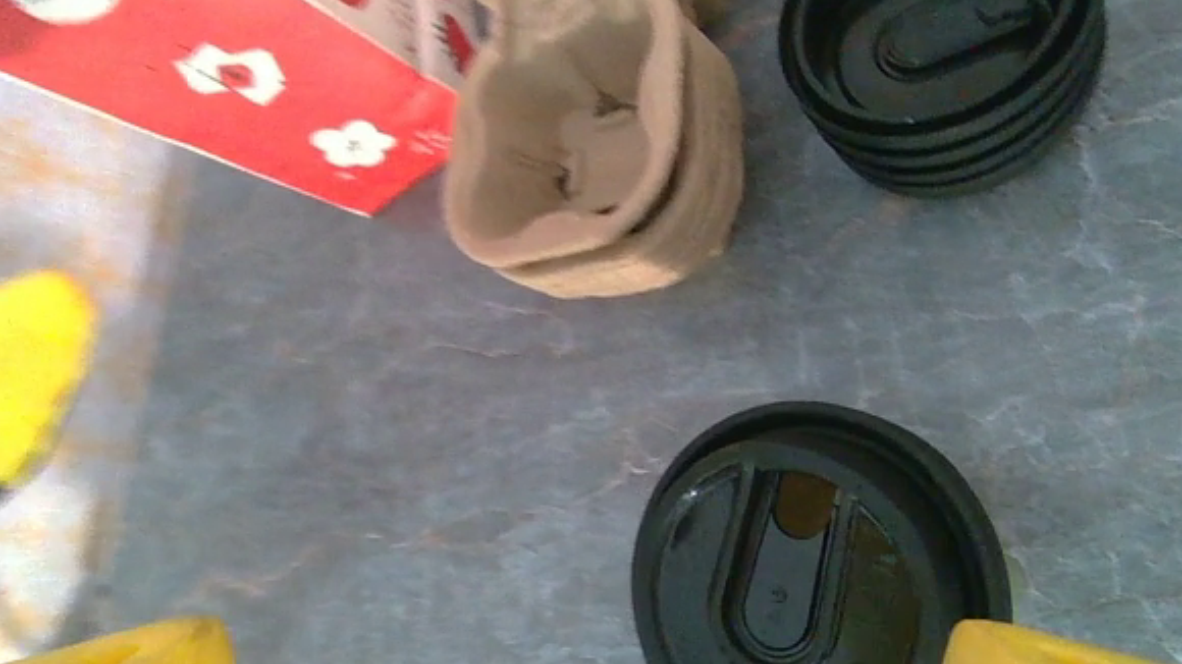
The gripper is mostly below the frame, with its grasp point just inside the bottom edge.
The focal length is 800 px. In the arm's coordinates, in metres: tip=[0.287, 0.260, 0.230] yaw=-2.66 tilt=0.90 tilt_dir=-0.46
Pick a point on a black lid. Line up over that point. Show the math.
Black lid: at (942, 29)
Spot straight below the gripper: (853, 608)
Gap right in the image ~ 0.020 m
Gap up in the image ~ 0.169 m
Image right, in the arm's axes = (cos(yaw), sin(yaw)) = (cos(-2.66), sin(-2.66)) = (-0.886, -0.463)
Image up, in the arm's axes = (-sin(yaw), cos(yaw)) = (0.463, -0.886)
Move = gap right * image right + gap up * image up = 0.020 * (-0.886, -0.463) + 0.169 * (0.463, -0.886) = (0.061, -0.159) m
Target = tip + move = (0.287, 0.260) + (0.061, -0.159) = (0.348, 0.101) m
Distance to move = sqrt(0.061**2 + (-0.159)**2) = 0.170 m
Already lined up (within 0.02 m)? 0.170 >= 0.02, so no
